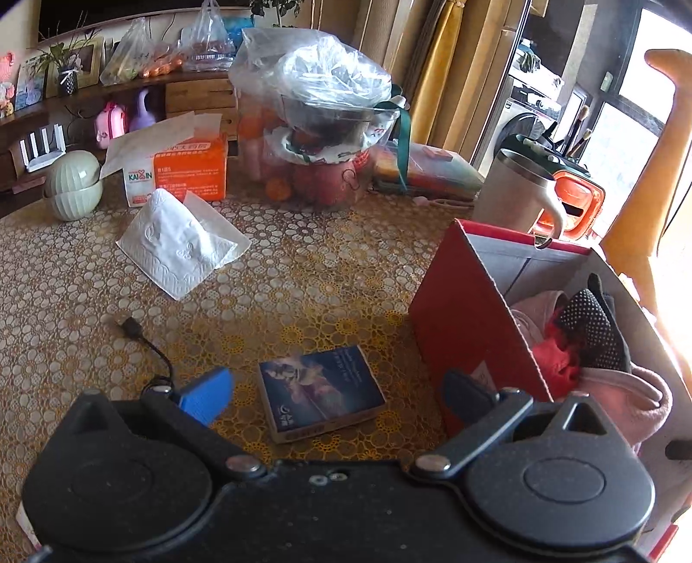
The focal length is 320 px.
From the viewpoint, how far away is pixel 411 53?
47.19 inches

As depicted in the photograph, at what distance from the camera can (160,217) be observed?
292mm

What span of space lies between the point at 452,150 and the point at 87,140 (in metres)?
1.883

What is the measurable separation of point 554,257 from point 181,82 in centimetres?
143.2

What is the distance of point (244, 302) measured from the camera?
27.0 centimetres

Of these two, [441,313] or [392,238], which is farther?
[392,238]

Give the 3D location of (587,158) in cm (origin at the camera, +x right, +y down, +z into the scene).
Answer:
(207.3, -114.3, 193.1)

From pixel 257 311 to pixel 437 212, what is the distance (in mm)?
315

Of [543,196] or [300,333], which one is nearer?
[300,333]

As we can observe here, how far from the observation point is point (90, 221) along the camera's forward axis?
0.303 m

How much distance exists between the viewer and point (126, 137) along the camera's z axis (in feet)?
1.004

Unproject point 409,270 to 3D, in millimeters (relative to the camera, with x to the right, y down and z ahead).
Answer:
(75, -26, 344)

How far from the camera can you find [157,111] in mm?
1100

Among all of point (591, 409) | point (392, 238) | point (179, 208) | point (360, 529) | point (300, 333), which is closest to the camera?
point (360, 529)

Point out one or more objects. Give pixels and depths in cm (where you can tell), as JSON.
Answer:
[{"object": "patterned lace tablecloth", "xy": [65, 282]}, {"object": "small dark-blue printed card box", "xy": [321, 392], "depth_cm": 19.5}]

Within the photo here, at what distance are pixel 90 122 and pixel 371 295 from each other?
1.726 m

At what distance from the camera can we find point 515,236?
0.775 ft

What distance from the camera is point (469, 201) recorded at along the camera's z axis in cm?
49.3
